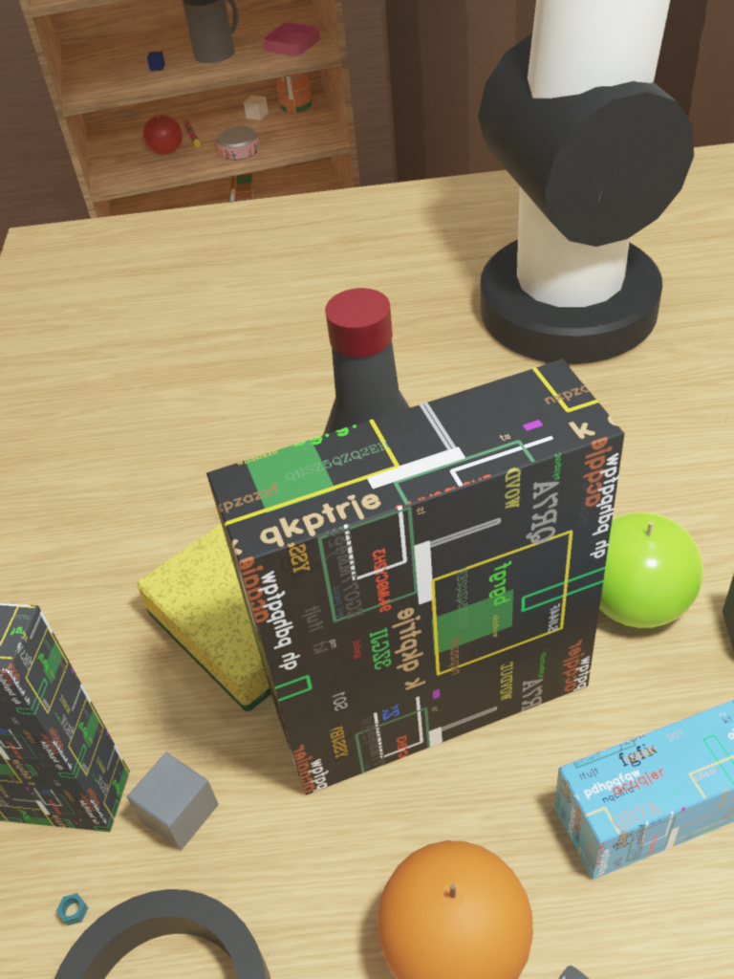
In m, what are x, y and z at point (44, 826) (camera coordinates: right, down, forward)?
(-0.176, 0.184, 0.537)

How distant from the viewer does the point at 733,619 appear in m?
0.570

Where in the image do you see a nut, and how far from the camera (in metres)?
(77, 914), 0.496 metres

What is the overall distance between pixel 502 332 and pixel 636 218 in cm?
13.5

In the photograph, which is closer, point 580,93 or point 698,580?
point 698,580

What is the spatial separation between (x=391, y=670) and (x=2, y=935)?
241 mm

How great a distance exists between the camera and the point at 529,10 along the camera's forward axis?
1.645 metres

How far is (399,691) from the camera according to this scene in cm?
49.7

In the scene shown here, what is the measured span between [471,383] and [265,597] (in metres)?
0.389

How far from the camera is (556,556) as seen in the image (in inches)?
18.32

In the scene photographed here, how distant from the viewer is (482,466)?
0.413m

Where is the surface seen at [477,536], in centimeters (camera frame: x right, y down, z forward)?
(4.9, 2.1, 43.3)

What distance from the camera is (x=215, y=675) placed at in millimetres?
580

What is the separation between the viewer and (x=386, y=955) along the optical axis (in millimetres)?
439

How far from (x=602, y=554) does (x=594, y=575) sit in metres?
0.015

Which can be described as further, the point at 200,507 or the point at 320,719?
the point at 200,507

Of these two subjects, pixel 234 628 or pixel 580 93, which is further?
pixel 580 93

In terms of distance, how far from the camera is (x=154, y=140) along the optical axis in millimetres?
2012
